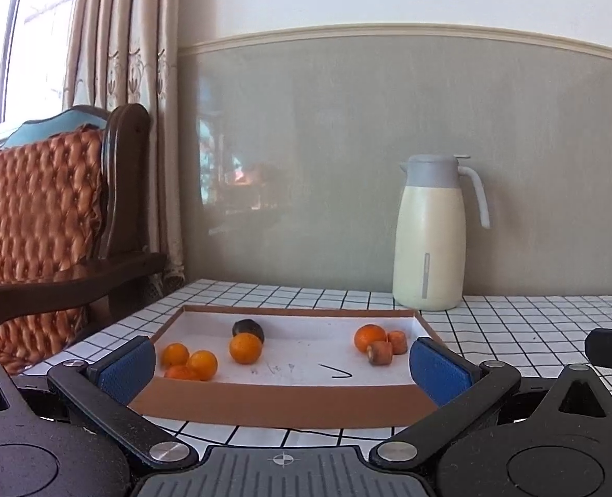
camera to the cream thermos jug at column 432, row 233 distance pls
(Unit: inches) The cream thermos jug at column 432, row 233 sits about 25.3in away.
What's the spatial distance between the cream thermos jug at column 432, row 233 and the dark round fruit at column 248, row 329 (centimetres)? It comes to 35.1cm.
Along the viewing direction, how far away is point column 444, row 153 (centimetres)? Estimated at 75.3cm.
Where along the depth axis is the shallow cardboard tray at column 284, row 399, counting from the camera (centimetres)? That's 32.6cm.
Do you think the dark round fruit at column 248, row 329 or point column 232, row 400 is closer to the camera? Should be point column 232, row 400.
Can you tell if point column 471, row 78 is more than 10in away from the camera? yep
